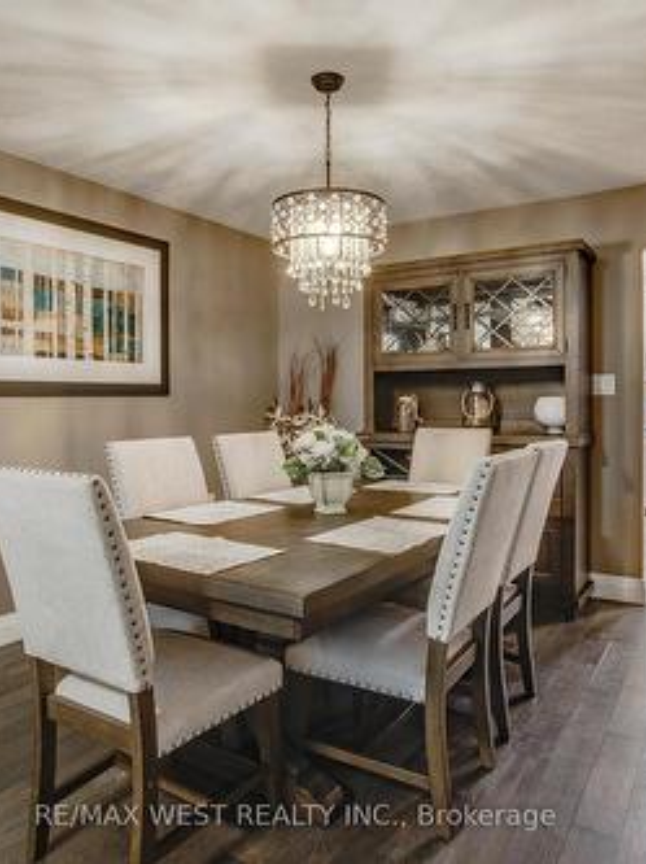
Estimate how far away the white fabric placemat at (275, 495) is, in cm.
316.4
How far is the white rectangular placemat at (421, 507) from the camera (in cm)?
273.6
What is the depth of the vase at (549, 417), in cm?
401.6
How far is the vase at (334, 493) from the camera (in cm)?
268.2
